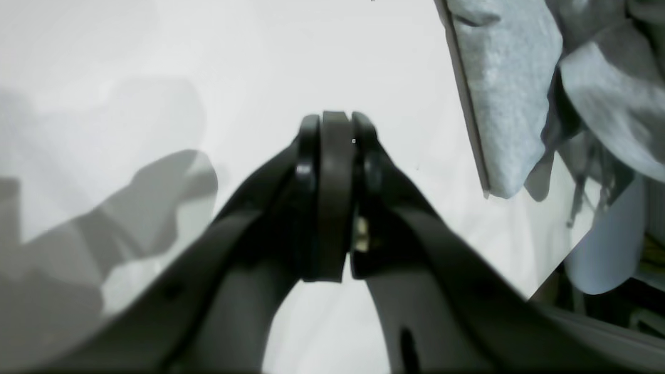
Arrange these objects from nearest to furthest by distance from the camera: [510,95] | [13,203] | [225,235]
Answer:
[225,235] < [13,203] < [510,95]

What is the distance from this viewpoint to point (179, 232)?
0.19 metres

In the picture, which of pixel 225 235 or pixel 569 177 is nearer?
pixel 225 235

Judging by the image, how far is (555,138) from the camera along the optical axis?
0.39 metres

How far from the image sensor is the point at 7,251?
0.498 feet

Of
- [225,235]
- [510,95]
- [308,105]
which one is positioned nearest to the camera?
[225,235]

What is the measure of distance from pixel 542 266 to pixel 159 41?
399mm

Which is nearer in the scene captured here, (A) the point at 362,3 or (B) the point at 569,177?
(A) the point at 362,3

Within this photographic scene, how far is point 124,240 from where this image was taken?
0.575 ft

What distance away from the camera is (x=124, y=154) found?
6.76 inches

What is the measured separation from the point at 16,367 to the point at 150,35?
0.15 meters

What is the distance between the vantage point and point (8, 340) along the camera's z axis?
15.4cm

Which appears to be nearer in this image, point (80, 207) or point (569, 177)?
point (80, 207)

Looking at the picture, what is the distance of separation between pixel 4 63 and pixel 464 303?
0.18m

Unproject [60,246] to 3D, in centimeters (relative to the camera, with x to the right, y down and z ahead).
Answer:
(-11.5, 2.5, 16.2)

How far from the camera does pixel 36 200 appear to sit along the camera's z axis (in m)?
0.16

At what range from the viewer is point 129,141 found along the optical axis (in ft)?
0.56

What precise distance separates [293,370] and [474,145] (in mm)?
216

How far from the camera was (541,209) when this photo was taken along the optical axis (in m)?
0.39

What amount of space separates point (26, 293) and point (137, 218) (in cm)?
5.0

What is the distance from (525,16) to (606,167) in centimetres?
25.8

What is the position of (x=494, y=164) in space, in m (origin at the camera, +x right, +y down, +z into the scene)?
(0.132, -0.019, 0.317)

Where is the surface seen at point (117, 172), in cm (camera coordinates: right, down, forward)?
(-9.6, -0.6, 17.1)
